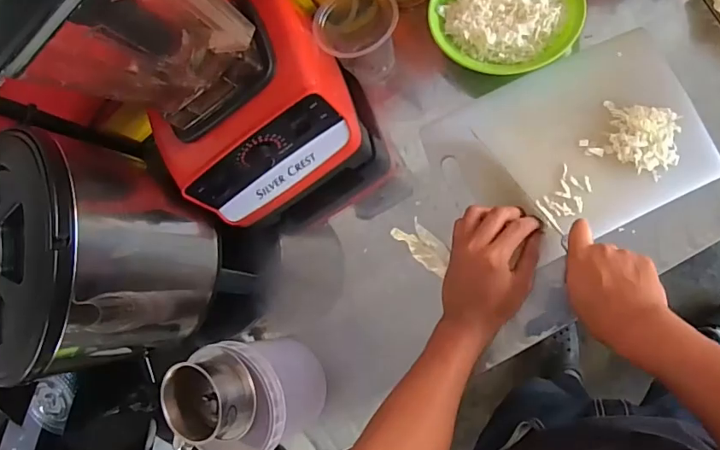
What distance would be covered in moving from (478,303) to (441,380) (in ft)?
0.28

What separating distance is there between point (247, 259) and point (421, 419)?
1.101ft

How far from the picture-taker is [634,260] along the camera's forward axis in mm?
443

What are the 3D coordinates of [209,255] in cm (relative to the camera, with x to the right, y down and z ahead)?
(-17.8, 2.9, 59.5)

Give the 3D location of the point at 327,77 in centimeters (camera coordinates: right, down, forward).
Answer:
(-4.2, -15.3, 53.7)

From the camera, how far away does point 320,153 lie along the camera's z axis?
0.56m

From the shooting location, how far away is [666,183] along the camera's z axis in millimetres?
506

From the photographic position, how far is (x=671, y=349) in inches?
14.08

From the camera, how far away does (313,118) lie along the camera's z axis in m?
0.52

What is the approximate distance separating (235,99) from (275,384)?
0.902 feet

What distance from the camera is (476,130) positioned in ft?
1.93

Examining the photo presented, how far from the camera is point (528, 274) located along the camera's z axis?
0.52 metres

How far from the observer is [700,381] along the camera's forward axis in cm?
32.4

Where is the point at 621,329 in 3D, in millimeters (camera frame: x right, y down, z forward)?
(225, 89, 408)

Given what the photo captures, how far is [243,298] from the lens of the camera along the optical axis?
0.66 m
